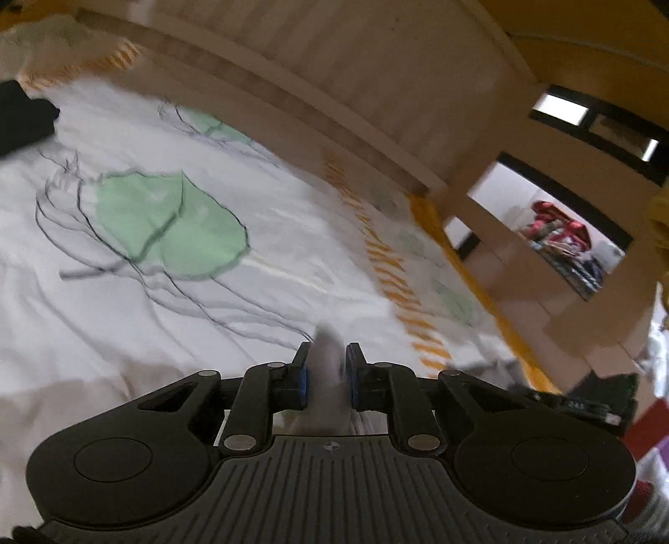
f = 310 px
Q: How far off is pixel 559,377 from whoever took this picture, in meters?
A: 0.716 m
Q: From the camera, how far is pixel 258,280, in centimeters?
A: 35.4 cm
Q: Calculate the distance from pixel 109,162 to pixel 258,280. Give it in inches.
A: 11.2 in
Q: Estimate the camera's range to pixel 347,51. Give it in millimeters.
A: 921 mm
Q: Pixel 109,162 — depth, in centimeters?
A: 33.4 cm
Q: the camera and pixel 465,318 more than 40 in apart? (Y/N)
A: N
